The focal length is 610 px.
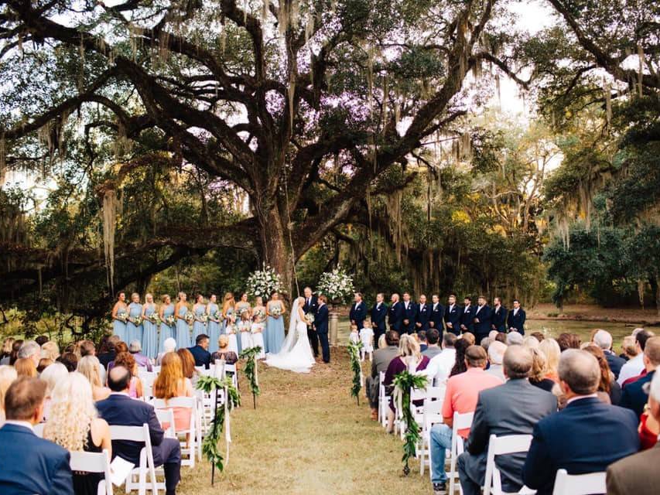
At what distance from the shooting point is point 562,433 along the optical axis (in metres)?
3.12

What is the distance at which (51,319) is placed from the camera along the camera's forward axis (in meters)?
20.5

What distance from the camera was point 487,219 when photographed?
73.0 ft

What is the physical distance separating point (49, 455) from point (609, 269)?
2643 centimetres

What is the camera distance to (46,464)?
316 cm

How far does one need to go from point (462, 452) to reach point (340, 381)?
25.7 feet

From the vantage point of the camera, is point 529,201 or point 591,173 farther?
point 529,201

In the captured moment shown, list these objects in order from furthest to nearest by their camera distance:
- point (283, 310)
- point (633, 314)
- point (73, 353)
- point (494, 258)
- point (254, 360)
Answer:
point (633, 314)
point (494, 258)
point (283, 310)
point (254, 360)
point (73, 353)

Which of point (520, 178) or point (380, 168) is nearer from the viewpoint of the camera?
point (380, 168)

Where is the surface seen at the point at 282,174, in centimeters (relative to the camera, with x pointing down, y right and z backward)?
(-207, -136, -1726)

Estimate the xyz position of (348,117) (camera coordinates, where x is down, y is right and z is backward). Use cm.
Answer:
(-333, 48, -1562)

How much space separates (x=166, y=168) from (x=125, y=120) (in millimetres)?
2704

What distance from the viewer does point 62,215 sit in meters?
17.0

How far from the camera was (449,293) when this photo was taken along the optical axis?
21.5m

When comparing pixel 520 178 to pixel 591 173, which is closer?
pixel 591 173

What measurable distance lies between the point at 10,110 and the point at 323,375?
411 inches

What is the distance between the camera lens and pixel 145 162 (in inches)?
613

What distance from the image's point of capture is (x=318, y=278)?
25340 mm

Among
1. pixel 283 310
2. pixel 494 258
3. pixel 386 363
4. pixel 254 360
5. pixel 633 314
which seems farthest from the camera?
pixel 633 314

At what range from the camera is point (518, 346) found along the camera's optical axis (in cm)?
430

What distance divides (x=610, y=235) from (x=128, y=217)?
1957 cm

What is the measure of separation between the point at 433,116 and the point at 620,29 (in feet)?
16.2

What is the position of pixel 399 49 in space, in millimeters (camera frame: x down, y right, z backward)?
(-5024, 1772, -15417)
